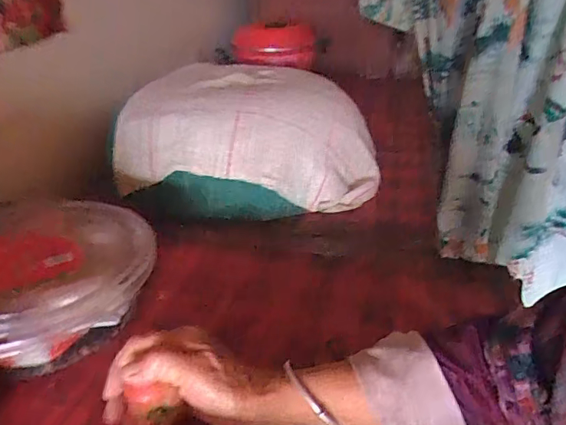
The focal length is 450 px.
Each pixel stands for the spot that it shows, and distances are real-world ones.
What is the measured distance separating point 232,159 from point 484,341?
41.8 centimetres

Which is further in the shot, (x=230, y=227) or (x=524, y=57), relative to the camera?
(x=524, y=57)

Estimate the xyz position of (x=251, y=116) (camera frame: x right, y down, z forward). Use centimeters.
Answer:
(-4.8, -14.3, 67.4)

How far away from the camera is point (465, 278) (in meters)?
0.533

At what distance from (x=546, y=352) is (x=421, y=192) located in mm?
474

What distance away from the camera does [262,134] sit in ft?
2.174

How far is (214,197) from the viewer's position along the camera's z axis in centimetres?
64.5

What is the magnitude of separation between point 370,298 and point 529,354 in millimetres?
221

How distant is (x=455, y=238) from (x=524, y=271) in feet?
0.923

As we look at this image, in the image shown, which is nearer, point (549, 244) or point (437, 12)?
point (437, 12)

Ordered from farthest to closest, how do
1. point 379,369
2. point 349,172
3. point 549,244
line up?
1. point 549,244
2. point 349,172
3. point 379,369

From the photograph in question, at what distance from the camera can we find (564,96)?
1089 mm

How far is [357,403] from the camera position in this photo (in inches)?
13.18

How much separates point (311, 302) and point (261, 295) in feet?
0.187

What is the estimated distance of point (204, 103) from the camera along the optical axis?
701 mm

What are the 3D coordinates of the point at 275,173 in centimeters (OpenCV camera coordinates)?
(-1.1, -5.6, 65.4)

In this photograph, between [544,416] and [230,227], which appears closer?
[544,416]

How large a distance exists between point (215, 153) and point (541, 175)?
3.324 feet

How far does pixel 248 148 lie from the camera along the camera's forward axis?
65.3 centimetres

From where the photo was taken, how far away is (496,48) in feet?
3.392

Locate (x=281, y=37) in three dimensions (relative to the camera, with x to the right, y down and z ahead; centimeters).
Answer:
(-0.6, -51.5, 131.9)

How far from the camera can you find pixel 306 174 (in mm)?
678

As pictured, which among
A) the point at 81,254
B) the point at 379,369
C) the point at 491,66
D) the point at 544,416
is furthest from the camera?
the point at 491,66
